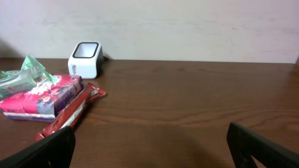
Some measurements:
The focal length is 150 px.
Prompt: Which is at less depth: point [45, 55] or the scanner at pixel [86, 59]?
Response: the scanner at pixel [86, 59]

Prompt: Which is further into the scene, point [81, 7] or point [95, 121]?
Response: point [81, 7]

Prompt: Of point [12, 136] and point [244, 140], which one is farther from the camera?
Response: point [12, 136]

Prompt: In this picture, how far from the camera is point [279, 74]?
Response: 50.9 cm

